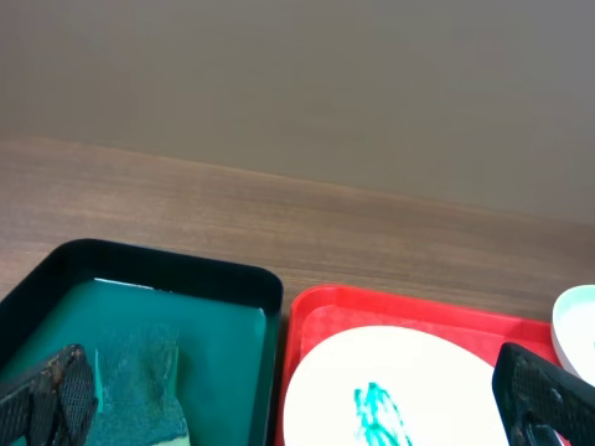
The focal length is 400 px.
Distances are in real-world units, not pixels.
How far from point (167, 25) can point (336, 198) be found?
32.2 cm

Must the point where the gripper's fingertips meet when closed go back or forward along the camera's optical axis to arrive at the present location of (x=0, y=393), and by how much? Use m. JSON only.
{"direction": "back", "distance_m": 0.026}

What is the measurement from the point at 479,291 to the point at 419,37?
329 mm

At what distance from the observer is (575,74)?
543mm

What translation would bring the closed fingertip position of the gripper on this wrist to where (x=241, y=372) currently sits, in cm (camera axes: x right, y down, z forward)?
(-4.0, 7.6, 20.0)

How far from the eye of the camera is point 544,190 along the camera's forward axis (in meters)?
0.631

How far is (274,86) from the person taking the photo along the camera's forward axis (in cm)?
55.5

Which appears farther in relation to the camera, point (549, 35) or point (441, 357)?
point (549, 35)

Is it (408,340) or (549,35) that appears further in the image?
(549,35)

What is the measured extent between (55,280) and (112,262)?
0.044 metres

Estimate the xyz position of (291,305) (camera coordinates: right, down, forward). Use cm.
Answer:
(-0.5, 7.0, 34.4)

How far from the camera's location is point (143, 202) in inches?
19.08

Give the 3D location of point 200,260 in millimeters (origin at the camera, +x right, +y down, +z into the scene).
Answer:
(-81, 32, 336)

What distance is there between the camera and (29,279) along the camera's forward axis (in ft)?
0.933

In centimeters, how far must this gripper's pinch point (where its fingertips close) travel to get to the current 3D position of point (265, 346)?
23.2

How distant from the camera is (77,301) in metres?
0.324

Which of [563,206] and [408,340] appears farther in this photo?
[563,206]

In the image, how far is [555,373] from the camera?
0.077m

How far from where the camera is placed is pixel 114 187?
0.506 metres

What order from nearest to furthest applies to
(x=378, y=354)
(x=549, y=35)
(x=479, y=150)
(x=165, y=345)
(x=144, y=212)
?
1. (x=165, y=345)
2. (x=378, y=354)
3. (x=144, y=212)
4. (x=549, y=35)
5. (x=479, y=150)

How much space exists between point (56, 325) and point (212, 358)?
0.399ft

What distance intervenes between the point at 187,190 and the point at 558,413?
503 mm

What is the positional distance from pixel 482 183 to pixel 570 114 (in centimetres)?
14.8

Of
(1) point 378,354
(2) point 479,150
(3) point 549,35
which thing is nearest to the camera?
(1) point 378,354

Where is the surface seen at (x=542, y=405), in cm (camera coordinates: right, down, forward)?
(4.8, 3.6, 7.8)

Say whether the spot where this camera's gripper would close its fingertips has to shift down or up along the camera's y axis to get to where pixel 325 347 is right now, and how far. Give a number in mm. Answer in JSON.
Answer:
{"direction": "down", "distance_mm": 60}

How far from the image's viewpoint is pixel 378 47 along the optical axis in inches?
20.80
